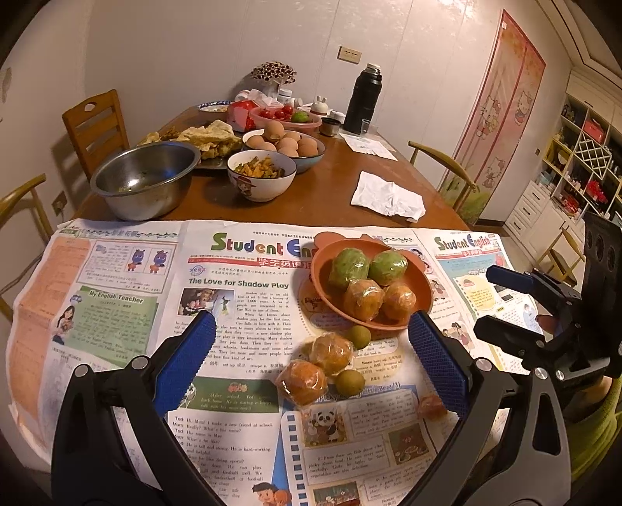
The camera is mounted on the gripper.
<question>Farther one, the steel bowl at (146,177) or the small reddish wrapped fruit at (432,405)?</question>
<answer>steel bowl</answer>
<question>Distance, the steel bowl at (146,177) to the small reddish wrapped fruit at (432,405)? In metres, please. Digits only.</question>
<answer>0.535</answer>
<question>If I'm looking through this camera, how far away is the black thermos at (364,99)? In metres, please. Digits only.</question>
<answer>0.755</answer>
<question>Which is farther from the spot the photo was taken from, pixel (439,401) or the crumpled napkin at (389,197)?</question>
<answer>crumpled napkin at (389,197)</answer>
<question>Of the two, pixel (177,202) and pixel (394,159), which one is farther back?</question>
<answer>pixel (394,159)</answer>
<question>For the log: distance between the orange plate at (422,286) and the crumpled napkin at (389,197)? In metres, please. Digits only.</question>
<answer>0.255</answer>
<question>How much is the distance from pixel (494,164) to the black thermos at (364,99)? In metres, please. Digits only.</question>
<answer>1.740</answer>
<question>How far does the camera sit from the orange plate at (422,286)? In metres, please. Digits only.</question>
<answer>0.288</answer>
